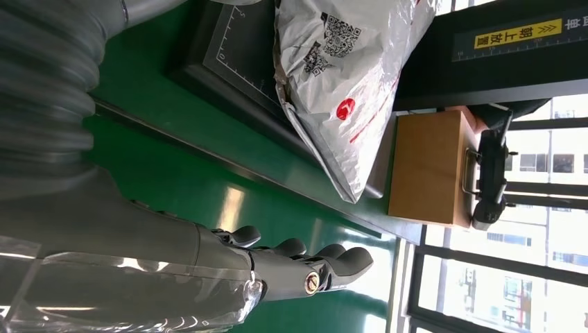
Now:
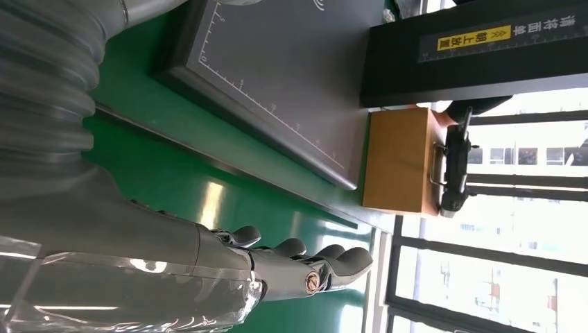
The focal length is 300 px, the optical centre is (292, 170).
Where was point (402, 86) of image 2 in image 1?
[434, 87]
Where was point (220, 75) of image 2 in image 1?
[239, 75]
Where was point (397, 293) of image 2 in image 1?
[420, 304]
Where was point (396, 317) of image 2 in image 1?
[418, 329]
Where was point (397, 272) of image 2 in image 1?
[420, 283]
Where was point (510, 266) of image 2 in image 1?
[543, 280]
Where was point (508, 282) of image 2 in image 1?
[540, 296]
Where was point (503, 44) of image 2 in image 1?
[553, 40]
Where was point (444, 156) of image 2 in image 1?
[476, 163]
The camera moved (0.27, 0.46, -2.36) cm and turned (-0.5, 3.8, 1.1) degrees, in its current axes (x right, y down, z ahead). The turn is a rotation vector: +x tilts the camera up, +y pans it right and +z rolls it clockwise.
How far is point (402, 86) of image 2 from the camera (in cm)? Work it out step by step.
In image 1: (434, 87)
Lens distortion: small
Corrected for the turn = (434, 87) rotated by (0.5, -3.8, -1.1) degrees = (409, 84)
Shift in x = 409 − 402 = 7 px, too small to triangulate
Estimated depth ≈ 48.3 cm
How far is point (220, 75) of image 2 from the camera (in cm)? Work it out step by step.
In image 1: (239, 75)
Lens distortion: small
Corrected for the turn = (239, 75) rotated by (0.5, -3.8, -1.1) degrees = (216, 72)
Shift in x = 216 − 220 = -4 px, too small to triangulate
Estimated depth ≈ 26.3 cm
